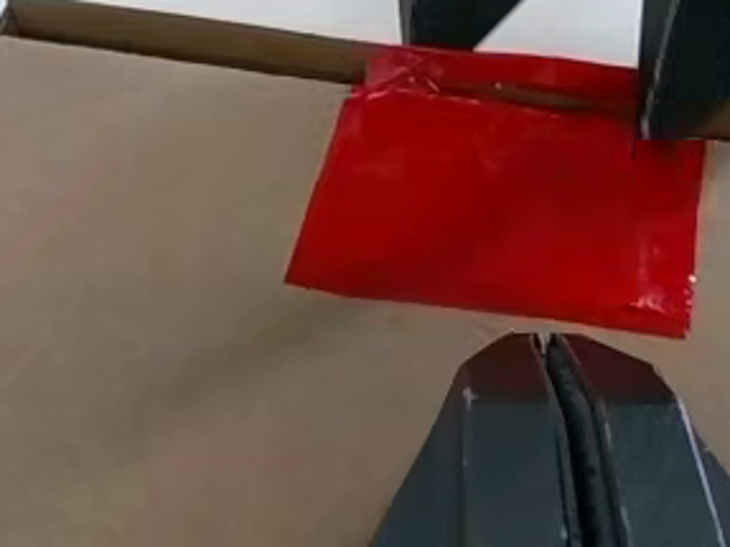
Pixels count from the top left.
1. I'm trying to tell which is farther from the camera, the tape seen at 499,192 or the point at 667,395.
the tape seen at 499,192
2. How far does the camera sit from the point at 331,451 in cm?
approx. 10.1 cm
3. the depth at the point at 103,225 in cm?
approx. 12.1 cm
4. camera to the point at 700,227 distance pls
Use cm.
approx. 11.5 cm
